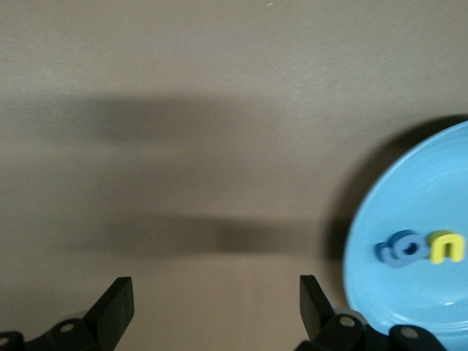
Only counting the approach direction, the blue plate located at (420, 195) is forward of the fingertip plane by 4.6cm.
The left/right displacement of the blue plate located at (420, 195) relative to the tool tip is 14.7cm right.
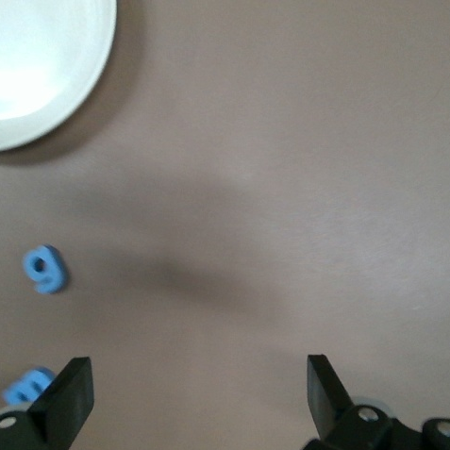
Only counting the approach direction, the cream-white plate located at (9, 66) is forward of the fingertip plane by 12.7cm.
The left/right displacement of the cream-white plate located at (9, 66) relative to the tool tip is 14.8cm left.
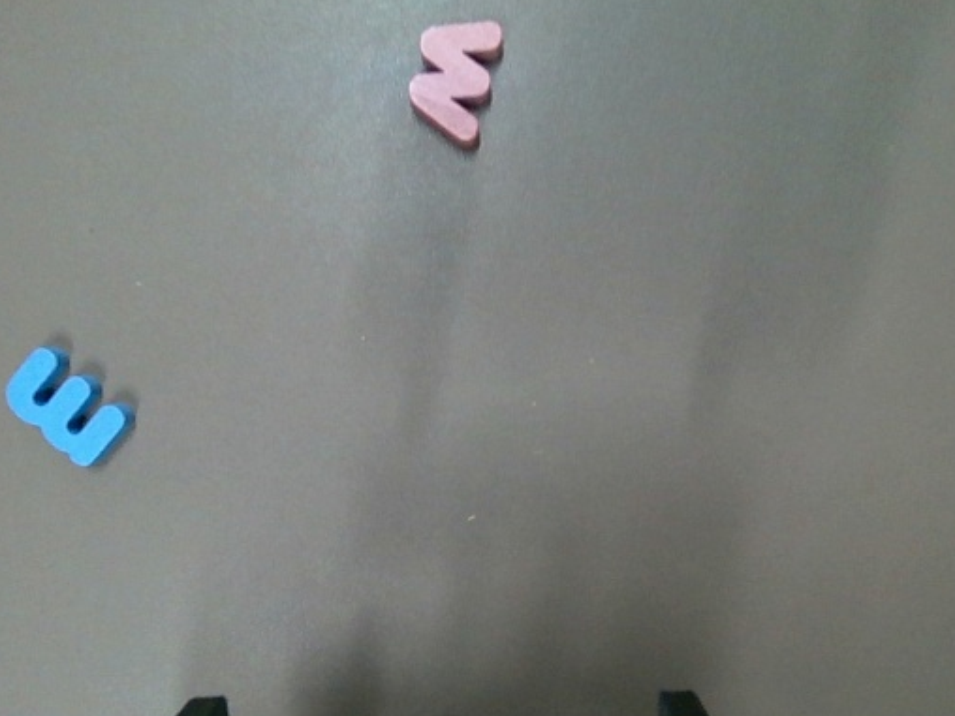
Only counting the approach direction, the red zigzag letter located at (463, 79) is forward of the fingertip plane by 7.7cm.
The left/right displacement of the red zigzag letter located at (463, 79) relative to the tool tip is 0.2cm right.
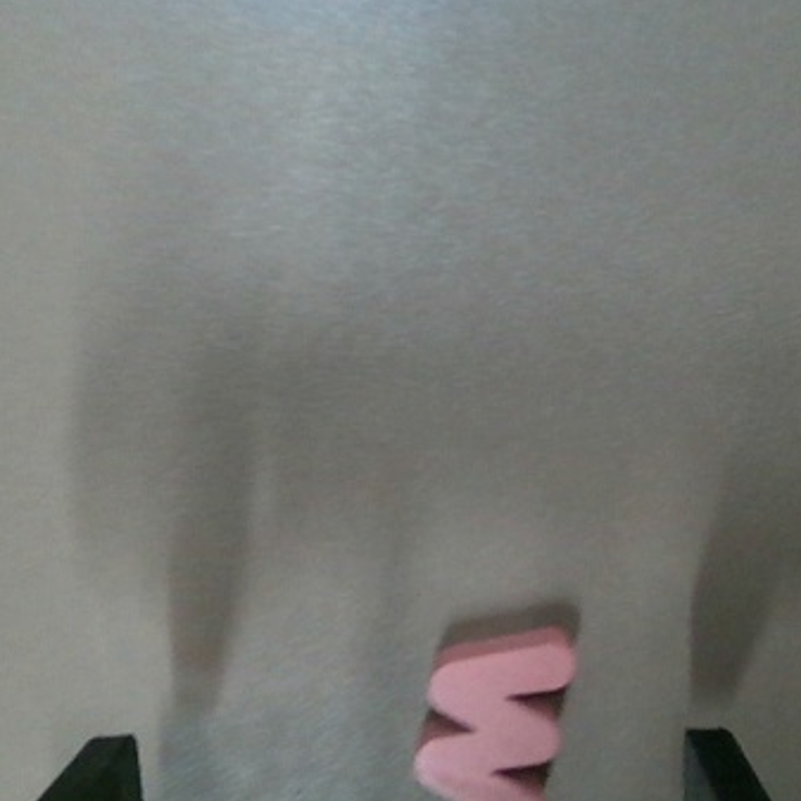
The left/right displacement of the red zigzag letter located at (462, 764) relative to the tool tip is 0.8cm right.
